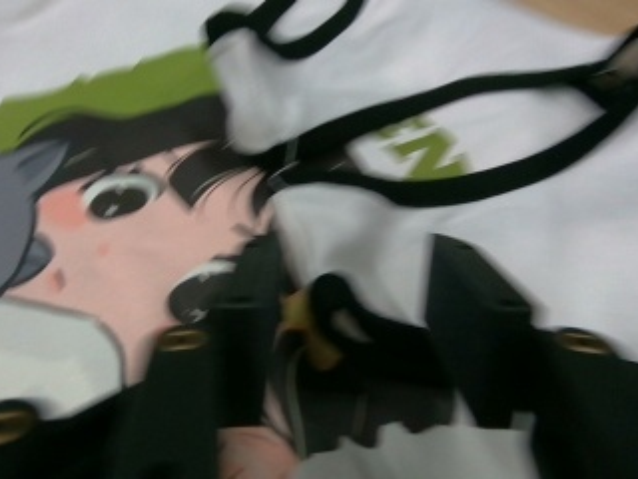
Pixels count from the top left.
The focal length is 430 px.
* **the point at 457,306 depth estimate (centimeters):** 8.1
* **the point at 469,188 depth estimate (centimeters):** 13.9
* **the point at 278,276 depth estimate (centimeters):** 8.8
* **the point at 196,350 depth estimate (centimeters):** 6.4
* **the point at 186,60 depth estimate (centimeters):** 17.4
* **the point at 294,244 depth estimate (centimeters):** 11.1
